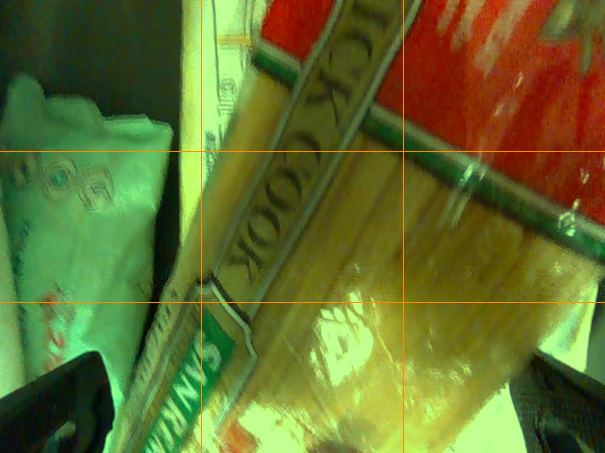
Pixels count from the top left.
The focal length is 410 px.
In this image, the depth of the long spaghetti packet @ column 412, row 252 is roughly 7.0 centimeters.
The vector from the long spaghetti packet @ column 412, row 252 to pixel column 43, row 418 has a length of 7.4 centimeters.
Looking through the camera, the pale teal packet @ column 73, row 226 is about 13.8 centimeters away.
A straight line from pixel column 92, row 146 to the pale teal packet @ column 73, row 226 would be 2.8 centimeters long.
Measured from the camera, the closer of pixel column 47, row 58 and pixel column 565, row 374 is pixel column 565, row 374.
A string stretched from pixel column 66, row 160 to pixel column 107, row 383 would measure 7.8 centimeters.
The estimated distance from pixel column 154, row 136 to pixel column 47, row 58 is 5.7 centimeters.
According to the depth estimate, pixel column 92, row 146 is 13.8 centimeters from the camera.
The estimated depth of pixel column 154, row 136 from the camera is 14.1 centimeters.
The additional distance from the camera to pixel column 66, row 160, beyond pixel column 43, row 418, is 6.1 centimeters.
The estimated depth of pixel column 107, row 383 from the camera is 9.9 centimeters.
